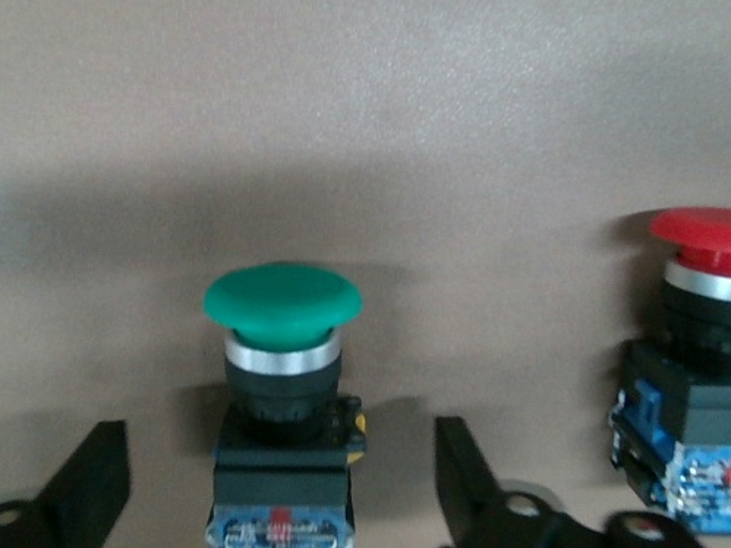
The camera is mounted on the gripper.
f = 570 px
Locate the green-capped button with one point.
(283, 298)
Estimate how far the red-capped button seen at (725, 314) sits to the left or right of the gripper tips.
10.5 cm to the right
